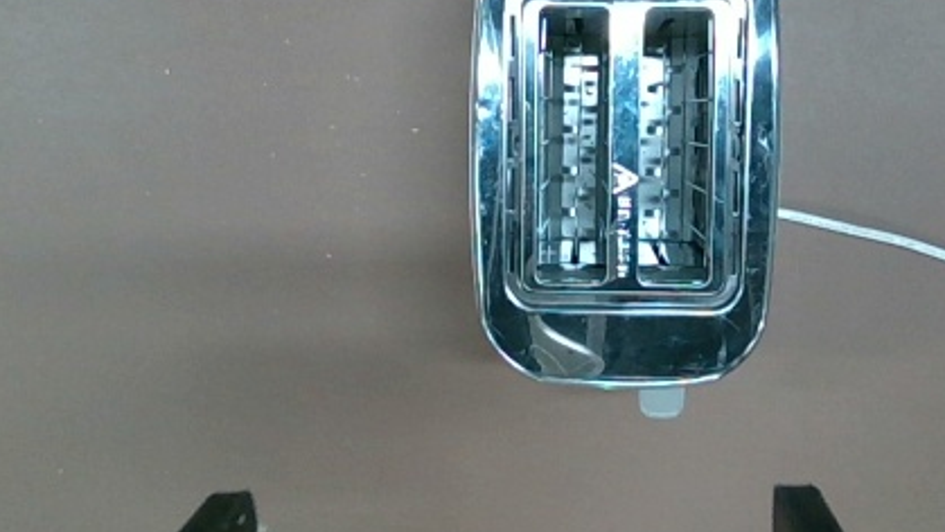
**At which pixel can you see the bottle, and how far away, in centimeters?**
The camera can't see the bottle from here.

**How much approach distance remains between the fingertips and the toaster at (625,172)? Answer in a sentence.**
That'd be 27.8 cm.

